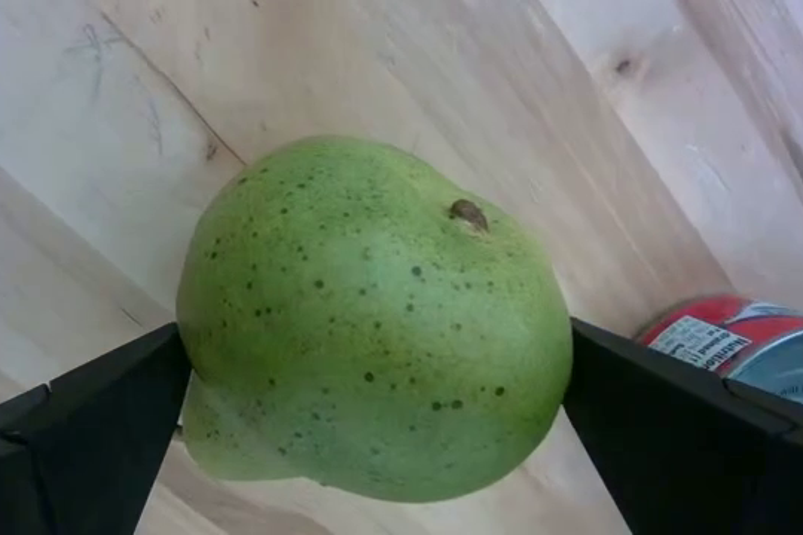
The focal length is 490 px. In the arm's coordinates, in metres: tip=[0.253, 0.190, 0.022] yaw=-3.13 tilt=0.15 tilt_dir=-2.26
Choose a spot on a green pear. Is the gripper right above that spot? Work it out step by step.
Green pear: at (375, 318)
Spot straight below the gripper: (380, 345)
Offset right in the image: about -0.007 m
Offset up in the image: about 0.017 m
Image right, in the arm's axes = (cos(yaw), sin(yaw)) = (cos(-3.13), sin(-3.13)) = (-1.000, -0.012)
Image up, in the arm's axes = (-sin(yaw), cos(yaw)) = (0.012, -1.000)
Move = offset right * image right + offset up * image up = -0.007 * (-1.000, -0.012) + 0.017 * (0.012, -1.000) = (0.007, -0.017) m
Target = tip + move = (0.253, 0.190) + (0.007, -0.017) = (0.260, 0.173) m
Length of the move = sqrt(0.007^2 + (-0.017)^2) = 0.018 m
Lined up (within 0.02 m)? 0.018 < 0.02, so yes
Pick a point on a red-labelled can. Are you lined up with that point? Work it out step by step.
Red-labelled can: at (732, 357)
Spot straight below the gripper: (380, 345)
Offset right in the image: about 0.103 m
Offset up in the image: about -0.012 m
Image right, in the arm's axes = (cos(yaw), sin(yaw)) = (cos(-3.13), sin(-3.13)) = (-1.000, -0.012)
Image up, in the arm's axes = (-sin(yaw), cos(yaw)) = (0.012, -1.000)
Move = offset right * image right + offset up * image up = 0.103 * (-1.000, -0.012) + (-0.012) * (0.012, -1.000) = (-0.103, 0.011) m
Target = tip + move = (0.253, 0.190) + (-0.103, 0.011) = (0.150, 0.201) m
Length of the move = sqrt((-0.103)^2 + 0.011^2) = 0.104 m
Lined up (within 0.02 m)? 0.104 >= 0.02, so no
